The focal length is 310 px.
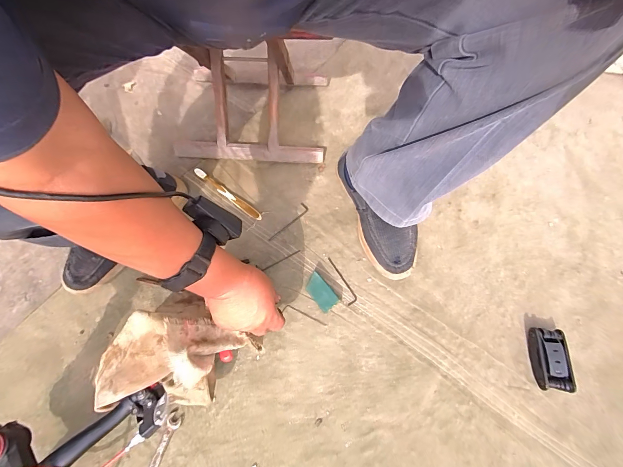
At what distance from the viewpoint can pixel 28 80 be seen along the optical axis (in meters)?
0.180

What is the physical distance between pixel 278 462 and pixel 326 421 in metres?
0.084

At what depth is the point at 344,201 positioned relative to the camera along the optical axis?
2.037ft

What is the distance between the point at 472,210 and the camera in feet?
1.943

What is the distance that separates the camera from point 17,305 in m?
0.563

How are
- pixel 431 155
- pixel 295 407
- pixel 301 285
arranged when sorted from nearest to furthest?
pixel 431 155
pixel 295 407
pixel 301 285

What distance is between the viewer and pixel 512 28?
0.233 m

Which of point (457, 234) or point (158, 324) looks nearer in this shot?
point (158, 324)

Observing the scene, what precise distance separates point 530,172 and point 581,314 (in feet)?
0.930

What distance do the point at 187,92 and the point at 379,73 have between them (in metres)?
0.487

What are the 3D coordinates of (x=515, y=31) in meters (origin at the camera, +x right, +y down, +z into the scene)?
(0.155, -0.153, 0.232)

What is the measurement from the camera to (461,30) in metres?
0.267

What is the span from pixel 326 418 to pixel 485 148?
418mm

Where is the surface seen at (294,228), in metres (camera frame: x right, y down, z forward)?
(-0.034, -0.009, 0.599)

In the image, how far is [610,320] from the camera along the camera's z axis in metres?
0.470

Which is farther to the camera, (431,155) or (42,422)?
(42,422)

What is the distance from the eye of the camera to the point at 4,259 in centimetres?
59.5

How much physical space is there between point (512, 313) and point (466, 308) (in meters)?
0.069

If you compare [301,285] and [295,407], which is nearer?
[295,407]

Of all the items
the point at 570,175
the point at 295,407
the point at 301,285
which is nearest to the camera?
the point at 295,407

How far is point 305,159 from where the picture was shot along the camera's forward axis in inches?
25.63

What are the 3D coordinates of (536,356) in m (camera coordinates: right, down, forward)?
(0.332, 0.182, 0.449)

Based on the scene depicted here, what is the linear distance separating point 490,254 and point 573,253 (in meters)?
0.135
